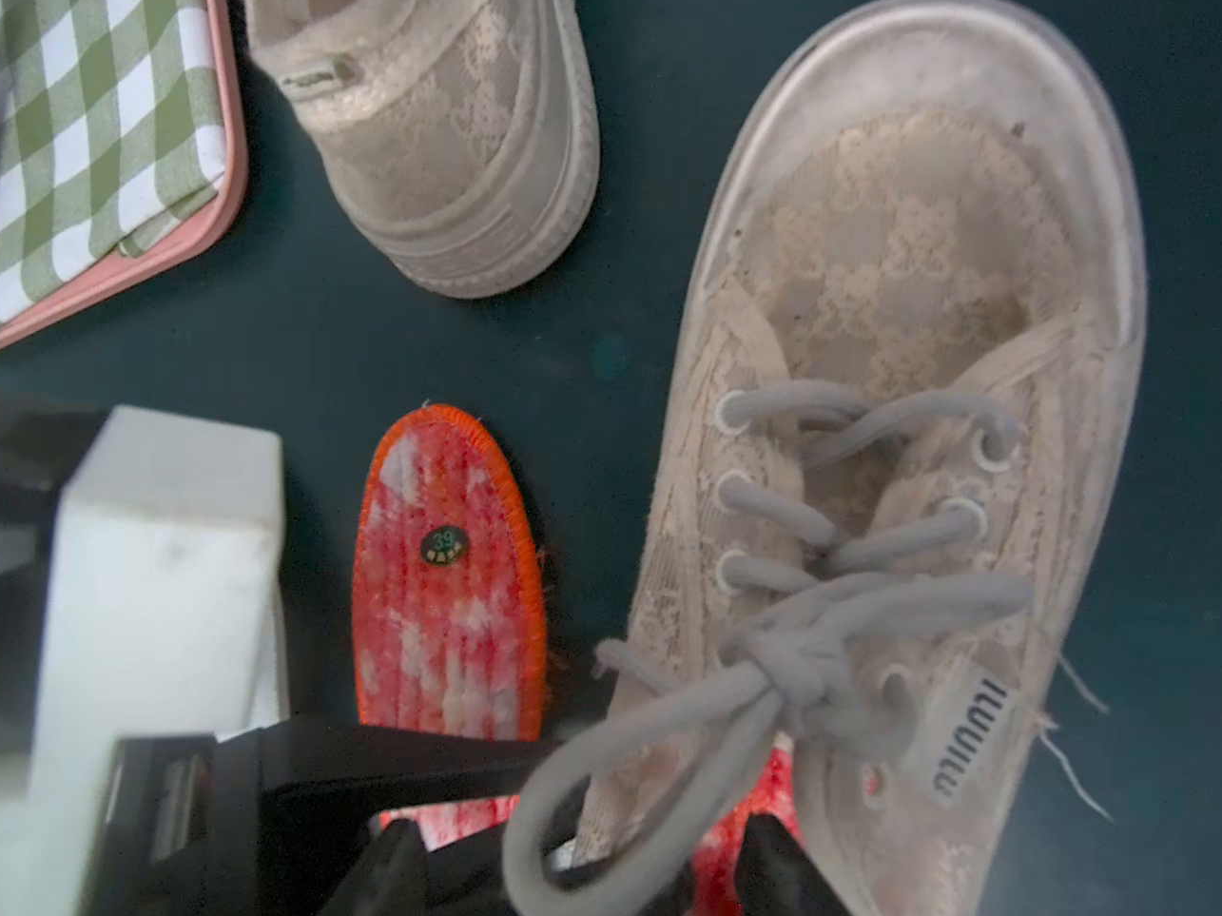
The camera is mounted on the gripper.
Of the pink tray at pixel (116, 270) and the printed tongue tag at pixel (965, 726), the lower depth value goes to the printed tongue tag.
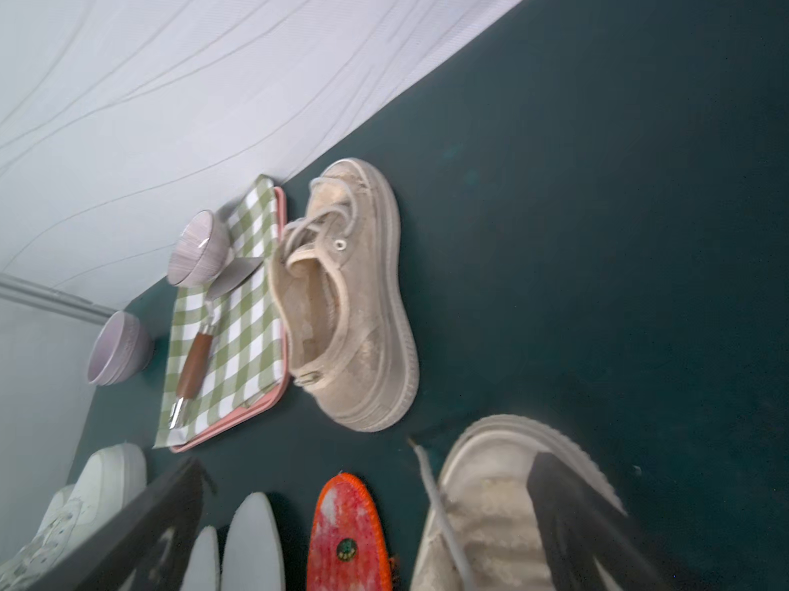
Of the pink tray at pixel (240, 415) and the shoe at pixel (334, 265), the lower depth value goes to the shoe.
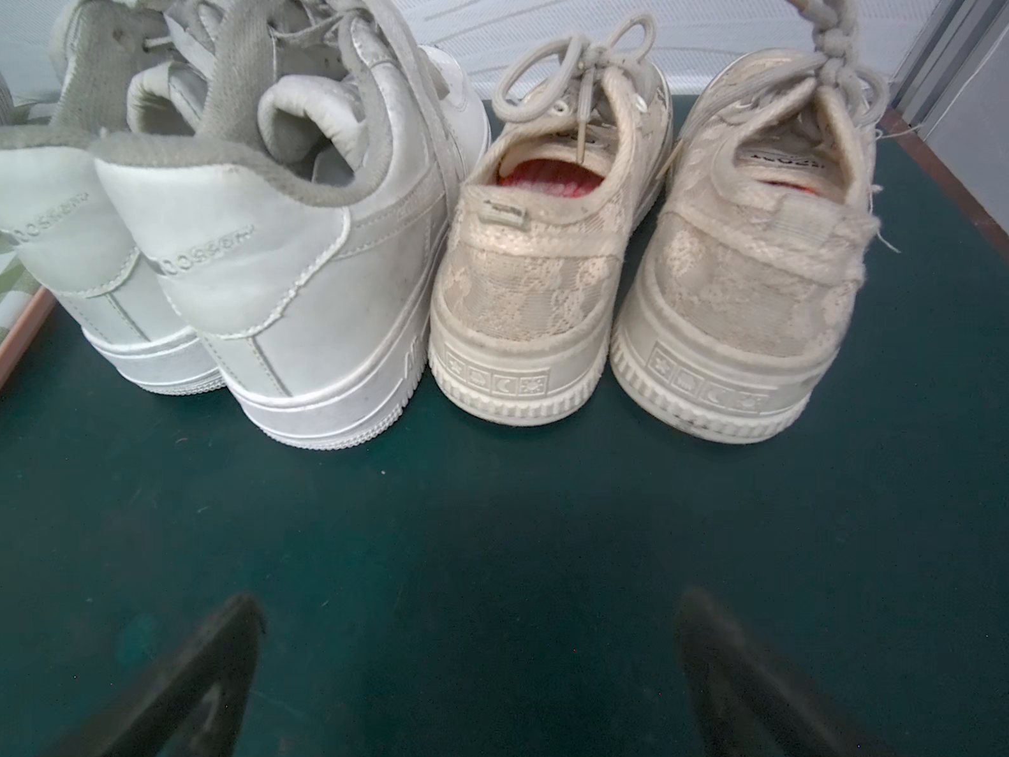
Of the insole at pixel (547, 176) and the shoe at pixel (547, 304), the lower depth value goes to the shoe.
